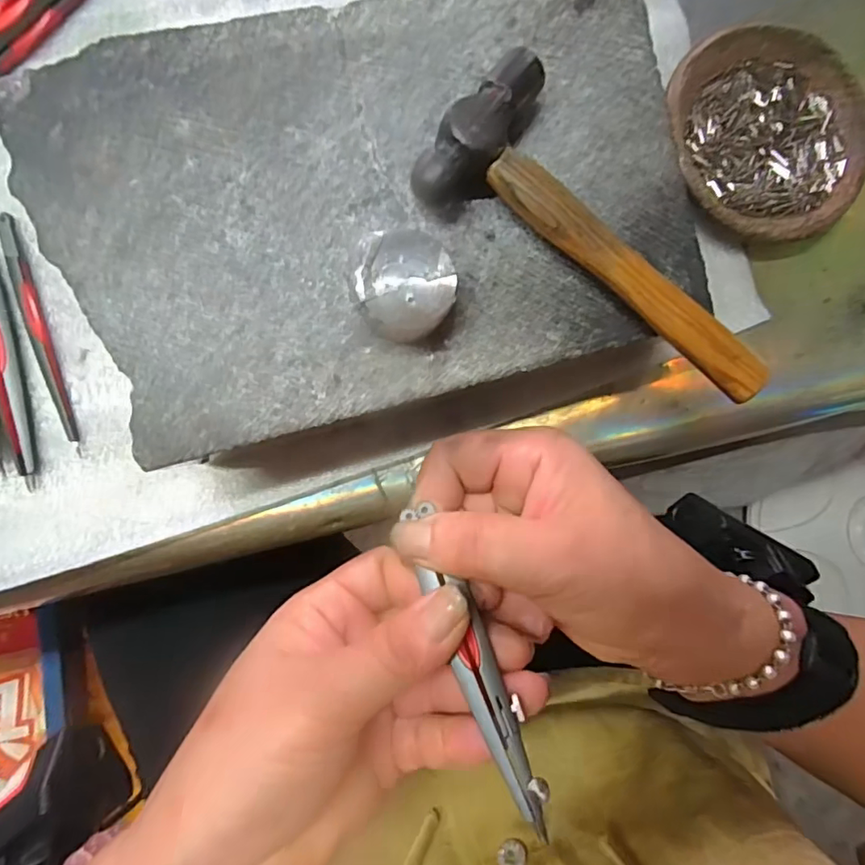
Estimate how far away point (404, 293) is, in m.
0.18
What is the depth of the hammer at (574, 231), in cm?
19.9
